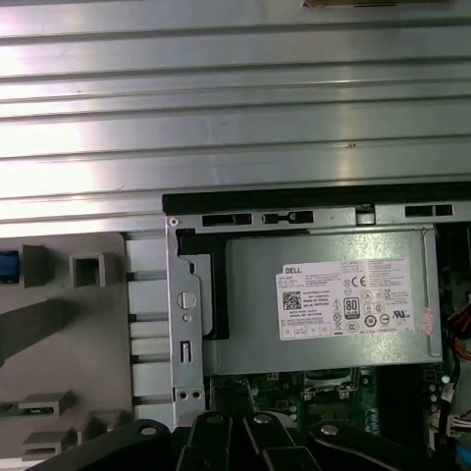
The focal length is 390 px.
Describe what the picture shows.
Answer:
An opened Dell desktop computer with its power supply exposed sits on a ridged metal surface beside a grey fixture, with dark gripper fingers at the bottom edge.
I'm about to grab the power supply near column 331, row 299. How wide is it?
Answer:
~8 cm.
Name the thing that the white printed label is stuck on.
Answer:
the metal power supply
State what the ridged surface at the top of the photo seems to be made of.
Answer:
It seems to be made of metal, probably aluminium.
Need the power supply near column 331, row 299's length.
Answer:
~12 cm.
